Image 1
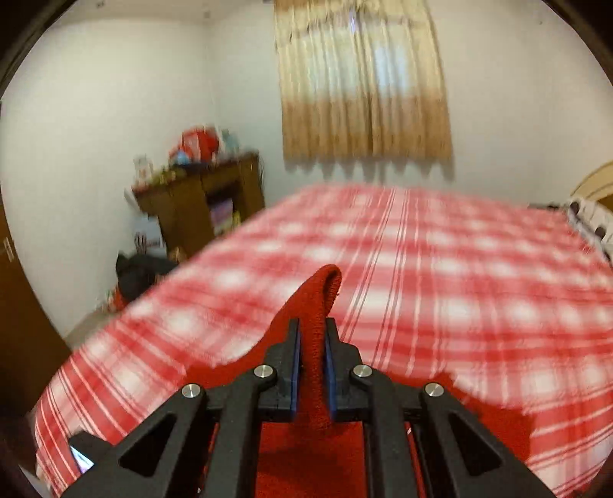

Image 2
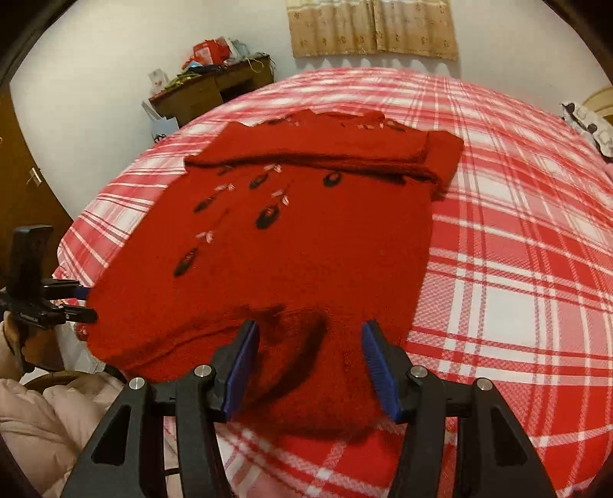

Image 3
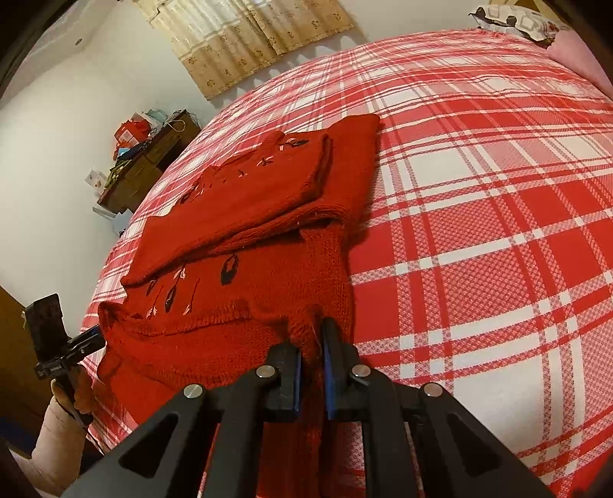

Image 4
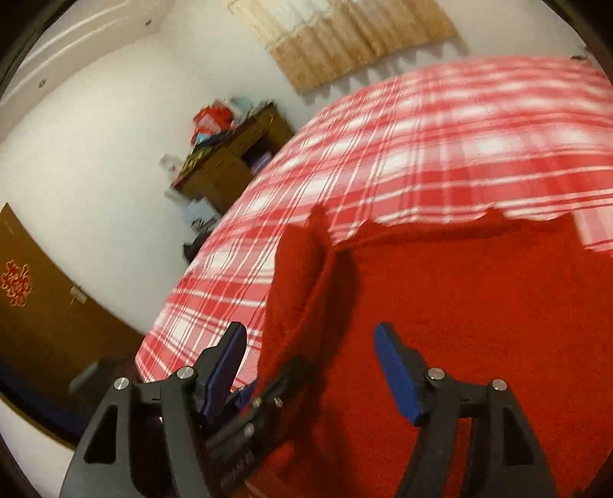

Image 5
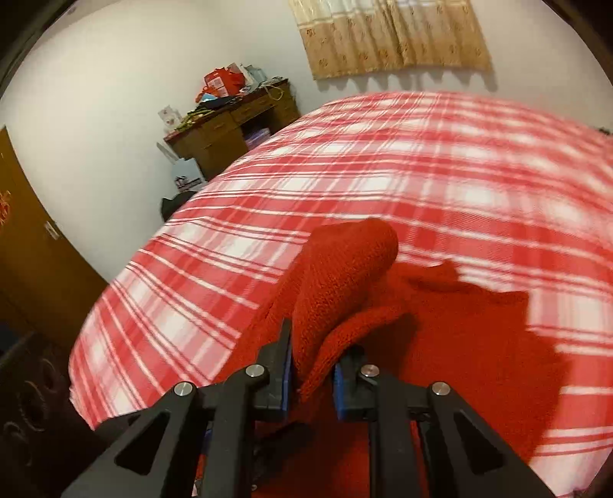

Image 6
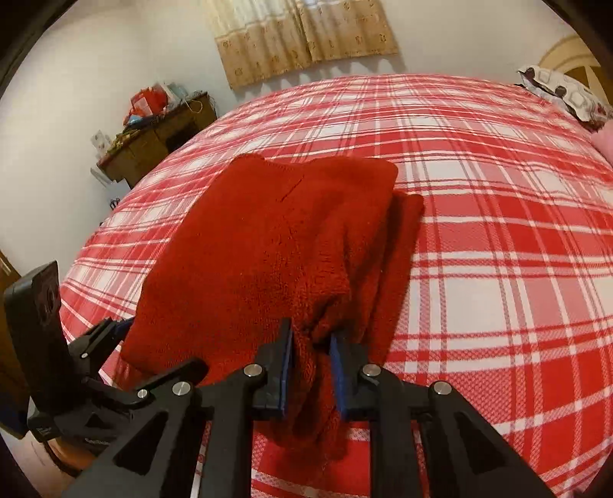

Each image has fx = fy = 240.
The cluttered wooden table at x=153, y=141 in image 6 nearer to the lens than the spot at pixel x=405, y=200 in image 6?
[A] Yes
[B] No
[B]
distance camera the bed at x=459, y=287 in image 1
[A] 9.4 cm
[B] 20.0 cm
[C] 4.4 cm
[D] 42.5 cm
[D]
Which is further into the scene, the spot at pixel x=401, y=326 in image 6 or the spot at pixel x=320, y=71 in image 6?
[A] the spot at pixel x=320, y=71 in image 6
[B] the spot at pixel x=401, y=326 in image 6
[A]
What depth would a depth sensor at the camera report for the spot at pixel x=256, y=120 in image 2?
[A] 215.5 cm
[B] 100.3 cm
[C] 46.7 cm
[C]
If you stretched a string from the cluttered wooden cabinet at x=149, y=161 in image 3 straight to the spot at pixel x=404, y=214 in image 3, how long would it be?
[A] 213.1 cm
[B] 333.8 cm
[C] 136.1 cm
[A]
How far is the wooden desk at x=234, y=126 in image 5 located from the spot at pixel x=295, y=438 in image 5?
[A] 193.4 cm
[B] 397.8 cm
[A]
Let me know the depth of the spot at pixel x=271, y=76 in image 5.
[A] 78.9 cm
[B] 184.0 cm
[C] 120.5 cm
[B]
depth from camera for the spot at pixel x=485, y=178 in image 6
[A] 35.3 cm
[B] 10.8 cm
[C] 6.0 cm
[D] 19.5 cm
[D]
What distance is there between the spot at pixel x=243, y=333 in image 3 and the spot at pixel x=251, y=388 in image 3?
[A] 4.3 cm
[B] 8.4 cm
[B]
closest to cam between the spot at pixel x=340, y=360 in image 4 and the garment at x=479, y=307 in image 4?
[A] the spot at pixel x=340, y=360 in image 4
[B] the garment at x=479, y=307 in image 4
[B]
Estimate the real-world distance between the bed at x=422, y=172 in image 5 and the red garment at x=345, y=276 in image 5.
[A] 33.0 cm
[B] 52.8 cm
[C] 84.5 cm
[A]
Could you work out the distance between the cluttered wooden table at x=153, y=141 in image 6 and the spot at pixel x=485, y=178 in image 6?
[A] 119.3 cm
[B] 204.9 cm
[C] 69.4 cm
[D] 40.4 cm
[B]
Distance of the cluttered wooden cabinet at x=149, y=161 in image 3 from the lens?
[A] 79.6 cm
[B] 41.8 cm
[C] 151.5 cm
[C]
